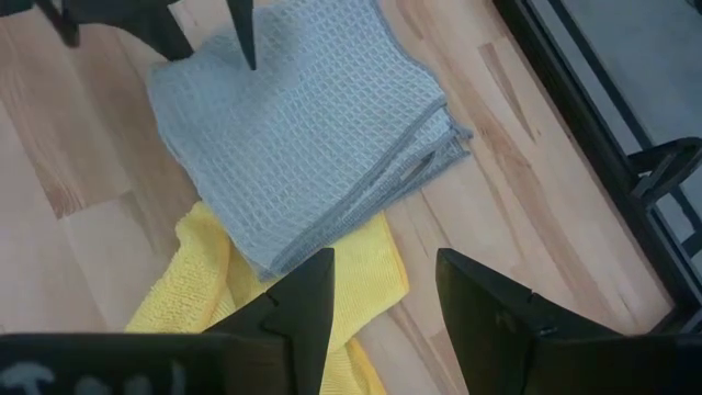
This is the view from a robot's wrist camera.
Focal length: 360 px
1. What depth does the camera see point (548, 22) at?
Roughly 33.8 centimetres
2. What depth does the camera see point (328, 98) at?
Roughly 27.6 centimetres
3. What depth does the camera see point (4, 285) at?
Roughly 20.1 centimetres
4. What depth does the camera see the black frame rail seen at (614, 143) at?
Roughly 32.5 centimetres
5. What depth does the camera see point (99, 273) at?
Roughly 21.4 centimetres
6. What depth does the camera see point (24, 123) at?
Roughly 22.1 centimetres
